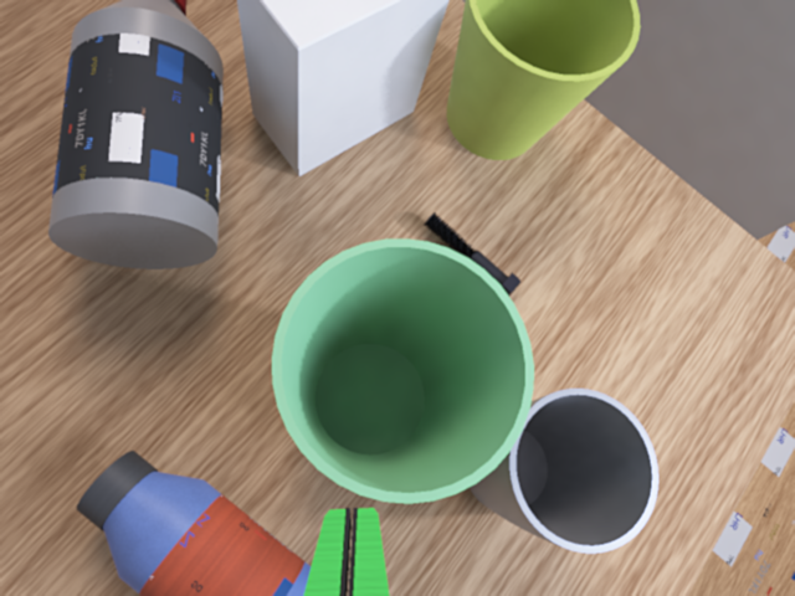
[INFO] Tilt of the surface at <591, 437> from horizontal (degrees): 86
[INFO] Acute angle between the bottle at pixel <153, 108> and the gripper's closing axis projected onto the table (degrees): 89
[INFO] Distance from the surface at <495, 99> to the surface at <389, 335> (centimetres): 13
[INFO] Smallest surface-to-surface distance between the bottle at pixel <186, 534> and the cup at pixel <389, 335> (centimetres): 4
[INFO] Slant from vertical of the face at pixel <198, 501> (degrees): 40
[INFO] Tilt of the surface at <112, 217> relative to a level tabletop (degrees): 88
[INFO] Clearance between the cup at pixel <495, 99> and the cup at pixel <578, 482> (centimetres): 13
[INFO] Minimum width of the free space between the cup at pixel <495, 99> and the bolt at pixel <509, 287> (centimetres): 5
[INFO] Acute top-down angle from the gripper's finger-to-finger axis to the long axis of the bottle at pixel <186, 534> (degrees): 39
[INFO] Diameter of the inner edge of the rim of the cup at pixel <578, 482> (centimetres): 5
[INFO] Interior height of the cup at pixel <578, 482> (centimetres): 8
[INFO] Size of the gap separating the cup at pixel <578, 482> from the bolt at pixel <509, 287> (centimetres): 6
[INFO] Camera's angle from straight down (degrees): 19
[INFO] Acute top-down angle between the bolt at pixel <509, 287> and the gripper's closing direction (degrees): 43
